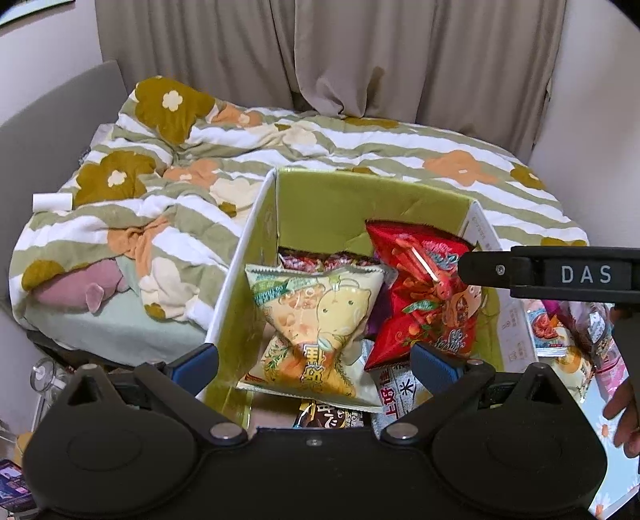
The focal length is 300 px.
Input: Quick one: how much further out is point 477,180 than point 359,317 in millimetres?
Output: 670
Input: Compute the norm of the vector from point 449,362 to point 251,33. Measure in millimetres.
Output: 1373
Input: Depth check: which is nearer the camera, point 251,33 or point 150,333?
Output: point 150,333
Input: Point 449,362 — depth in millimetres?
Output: 103
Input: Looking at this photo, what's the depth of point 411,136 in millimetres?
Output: 989
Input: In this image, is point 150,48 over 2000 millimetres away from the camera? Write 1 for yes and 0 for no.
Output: 0
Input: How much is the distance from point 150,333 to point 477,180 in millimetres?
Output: 1068
